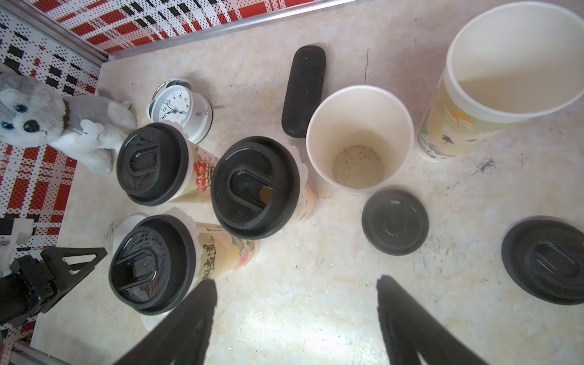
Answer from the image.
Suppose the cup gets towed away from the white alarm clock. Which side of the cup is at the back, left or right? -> left
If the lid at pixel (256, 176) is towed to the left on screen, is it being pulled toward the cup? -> no
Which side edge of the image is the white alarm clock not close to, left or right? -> right
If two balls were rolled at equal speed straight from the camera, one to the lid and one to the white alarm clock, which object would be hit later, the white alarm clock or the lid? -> the white alarm clock
